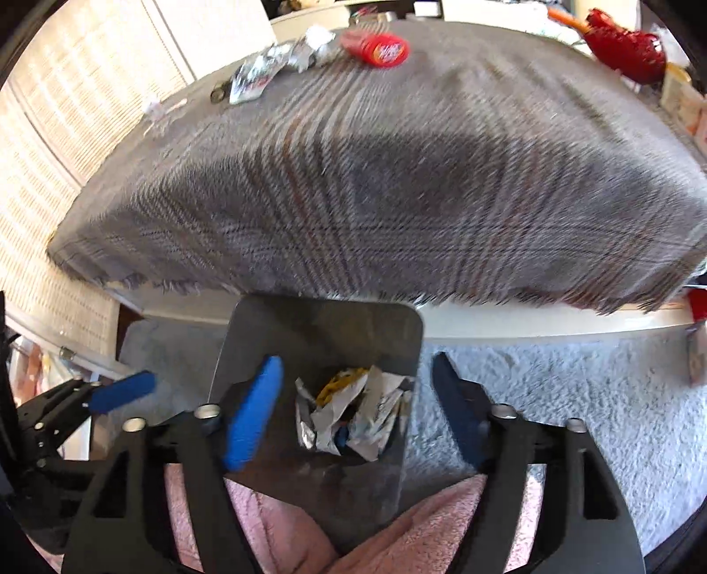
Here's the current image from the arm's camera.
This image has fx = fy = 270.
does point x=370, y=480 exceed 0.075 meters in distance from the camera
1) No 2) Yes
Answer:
2
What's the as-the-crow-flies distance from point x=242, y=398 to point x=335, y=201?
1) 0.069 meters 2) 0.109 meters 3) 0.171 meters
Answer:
2
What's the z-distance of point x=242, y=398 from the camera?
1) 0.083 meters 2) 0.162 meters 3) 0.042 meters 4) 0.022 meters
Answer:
1
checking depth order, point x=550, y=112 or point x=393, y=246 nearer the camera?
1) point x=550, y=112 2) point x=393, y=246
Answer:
1
